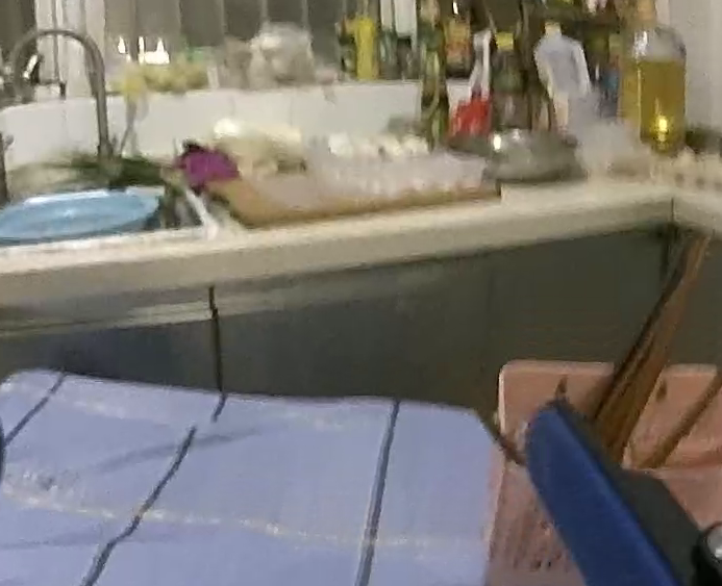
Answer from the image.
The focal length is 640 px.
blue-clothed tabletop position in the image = (x=213, y=580)
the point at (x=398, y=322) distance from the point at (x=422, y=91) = 66.4 centimeters
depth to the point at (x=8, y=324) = 64.9 centimeters
